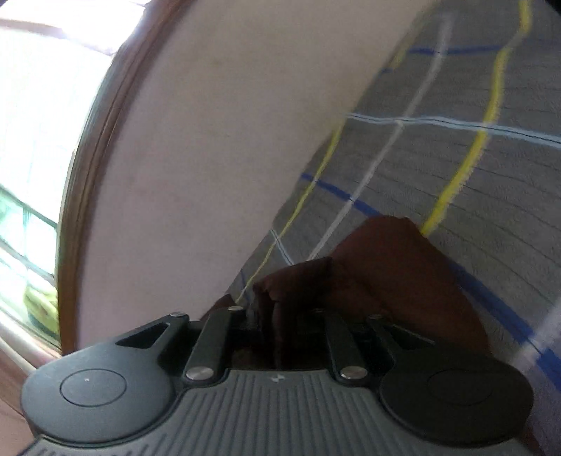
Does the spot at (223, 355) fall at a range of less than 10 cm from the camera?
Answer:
Yes.
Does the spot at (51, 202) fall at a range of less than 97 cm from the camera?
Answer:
Yes.
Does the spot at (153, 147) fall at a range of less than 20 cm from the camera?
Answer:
No.
